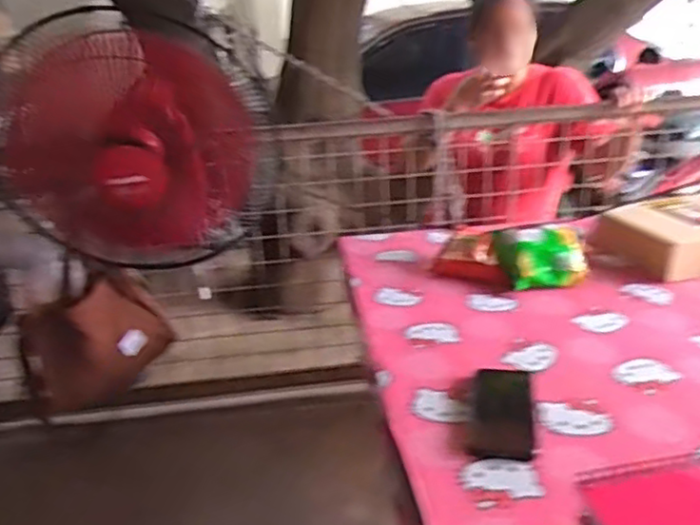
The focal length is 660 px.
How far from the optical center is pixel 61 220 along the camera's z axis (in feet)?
4.31

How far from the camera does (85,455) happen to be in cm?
150.4

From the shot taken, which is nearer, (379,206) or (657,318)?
(657,318)

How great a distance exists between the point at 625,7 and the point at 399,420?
2.10 meters

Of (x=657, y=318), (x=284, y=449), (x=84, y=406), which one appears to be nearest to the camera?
(x=657, y=318)

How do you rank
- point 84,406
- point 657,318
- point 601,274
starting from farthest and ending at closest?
point 84,406 → point 601,274 → point 657,318

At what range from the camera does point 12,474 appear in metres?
1.50

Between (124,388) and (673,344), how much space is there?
1084 millimetres

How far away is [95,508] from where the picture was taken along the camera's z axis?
1.58 metres

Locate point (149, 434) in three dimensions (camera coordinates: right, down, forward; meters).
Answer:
(-0.466, 0.400, 1.547)

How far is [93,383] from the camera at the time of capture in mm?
1390

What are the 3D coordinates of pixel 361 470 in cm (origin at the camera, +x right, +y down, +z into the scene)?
(3.0, 53.0, 169.3)

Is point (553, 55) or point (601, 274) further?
point (553, 55)

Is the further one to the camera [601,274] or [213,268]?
[213,268]

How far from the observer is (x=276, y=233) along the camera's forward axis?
1.41 metres

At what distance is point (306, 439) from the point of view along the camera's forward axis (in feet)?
5.48

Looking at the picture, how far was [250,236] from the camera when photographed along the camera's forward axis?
4.536 ft

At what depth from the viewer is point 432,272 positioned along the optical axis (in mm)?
1174

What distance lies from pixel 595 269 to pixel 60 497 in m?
1.29

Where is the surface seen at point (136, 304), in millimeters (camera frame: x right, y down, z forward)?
(-435, 86, 1353)

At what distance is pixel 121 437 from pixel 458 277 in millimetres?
883

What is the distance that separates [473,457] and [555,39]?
1.96m

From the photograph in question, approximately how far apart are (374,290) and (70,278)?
604 millimetres
